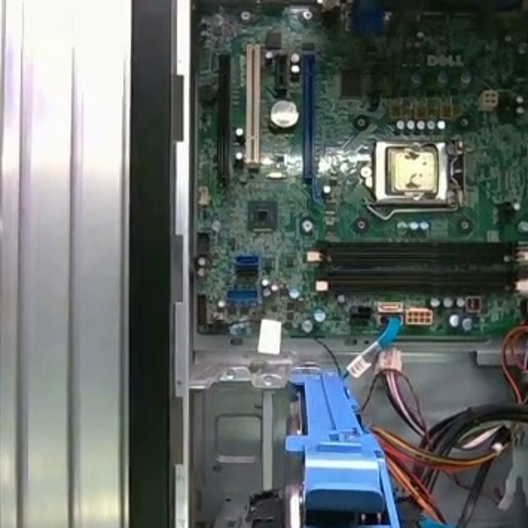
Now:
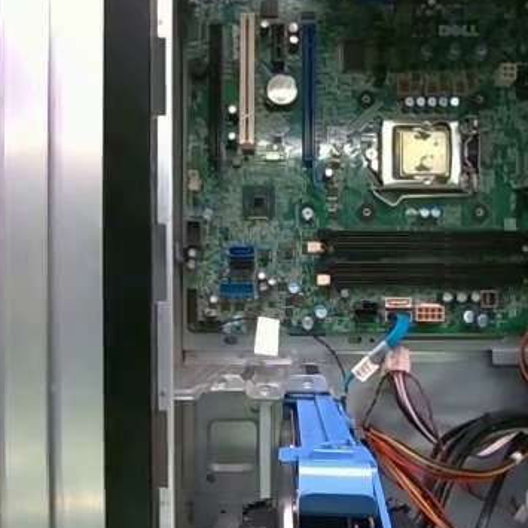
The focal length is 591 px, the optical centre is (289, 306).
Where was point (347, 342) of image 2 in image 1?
[343, 344]
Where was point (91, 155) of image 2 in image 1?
[110, 171]
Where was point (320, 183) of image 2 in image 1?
[319, 199]
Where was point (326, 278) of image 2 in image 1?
[324, 285]
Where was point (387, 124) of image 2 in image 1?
[380, 145]
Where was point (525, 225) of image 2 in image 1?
[507, 237]
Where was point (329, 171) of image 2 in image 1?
[327, 188]
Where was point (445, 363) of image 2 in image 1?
[433, 363]
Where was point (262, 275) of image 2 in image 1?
[266, 282]
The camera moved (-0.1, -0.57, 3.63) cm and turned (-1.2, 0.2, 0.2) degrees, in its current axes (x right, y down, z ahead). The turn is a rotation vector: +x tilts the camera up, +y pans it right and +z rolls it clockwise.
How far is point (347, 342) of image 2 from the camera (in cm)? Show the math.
Same point in image 1: (343, 344)
Lens distortion: small
Corrected for the turn = (343, 344) rotated by (1.2, -0.2, -0.2) degrees = (341, 331)
Parallax in y = 331 - 342 = -11 px
Pixels from centre = 331 - 306 = 25 px
Depth = (focal length · move down - pixels from centre · move ahead) / parallax = (591 · (-0.57) - 25 · 3.63) / (-11) = (-336.87 - 90.75) / (-11) = -427.62 / (-11) = 38.9 cm
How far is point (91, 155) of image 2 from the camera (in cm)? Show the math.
Same point in image 1: (110, 171)
Lens distortion: small
Corrected for the turn = (110, 171) rotated by (1.2, -0.2, -0.2) degrees = (106, 158)
Parallax in x = 106 - 91 = 15 px
Pixels from centre = 106 - 289 = -183 px
Depth = (focal length · move right - pixels from centre · move ahead) / parallax = (591 · (-0.1) - (-183) · 3.63) / 15 = (-59.1 - (-664.29)) / 15 = 605.19 / 15 = 40.3 cm
